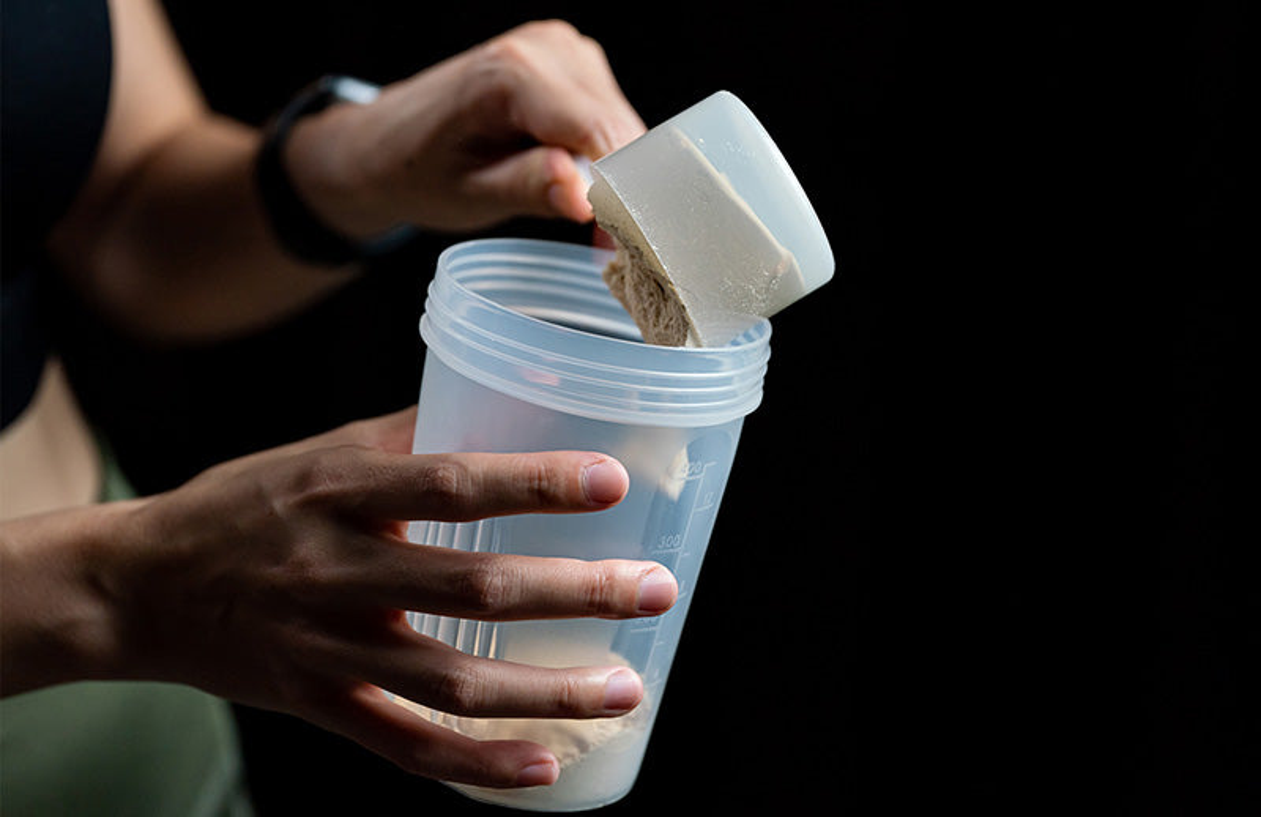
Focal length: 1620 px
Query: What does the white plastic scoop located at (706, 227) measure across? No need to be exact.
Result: approximately 6 centimeters
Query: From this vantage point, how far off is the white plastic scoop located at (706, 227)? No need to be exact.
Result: approximately 40 centimeters
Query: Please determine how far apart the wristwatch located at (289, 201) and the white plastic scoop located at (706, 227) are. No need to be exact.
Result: approximately 23 centimeters
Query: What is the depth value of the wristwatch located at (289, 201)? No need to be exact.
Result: approximately 58 centimeters
